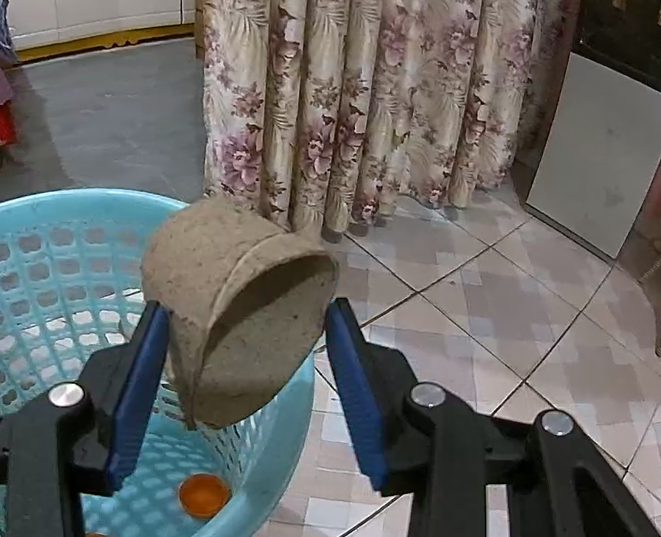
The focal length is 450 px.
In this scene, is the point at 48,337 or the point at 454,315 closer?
the point at 48,337

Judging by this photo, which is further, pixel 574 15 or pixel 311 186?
pixel 574 15

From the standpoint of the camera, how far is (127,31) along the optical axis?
7.244 feet

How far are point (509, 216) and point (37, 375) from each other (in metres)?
1.26

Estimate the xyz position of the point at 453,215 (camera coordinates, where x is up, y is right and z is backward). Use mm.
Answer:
(137, 346, -1226)

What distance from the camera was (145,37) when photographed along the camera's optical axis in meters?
2.29

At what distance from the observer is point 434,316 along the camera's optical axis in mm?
930

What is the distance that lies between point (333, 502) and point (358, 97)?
69.3 centimetres

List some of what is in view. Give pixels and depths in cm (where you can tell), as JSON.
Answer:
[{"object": "water dispenser", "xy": [625, 63]}, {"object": "brown paper cup", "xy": [243, 298]}, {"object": "floral curtain", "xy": [375, 19], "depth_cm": 71.4}]

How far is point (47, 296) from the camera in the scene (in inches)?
11.03

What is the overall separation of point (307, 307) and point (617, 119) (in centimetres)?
119.8

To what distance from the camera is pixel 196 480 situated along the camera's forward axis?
0.34 metres

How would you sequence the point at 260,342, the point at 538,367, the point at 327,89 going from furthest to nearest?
1. the point at 538,367
2. the point at 327,89
3. the point at 260,342

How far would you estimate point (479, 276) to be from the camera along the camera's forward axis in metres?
1.05

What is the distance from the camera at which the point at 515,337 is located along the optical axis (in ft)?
2.99

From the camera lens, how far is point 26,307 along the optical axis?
275 millimetres

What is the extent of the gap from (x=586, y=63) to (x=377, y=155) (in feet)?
2.13

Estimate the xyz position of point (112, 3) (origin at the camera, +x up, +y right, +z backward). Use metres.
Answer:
(1.514, -1.221, -2.049)
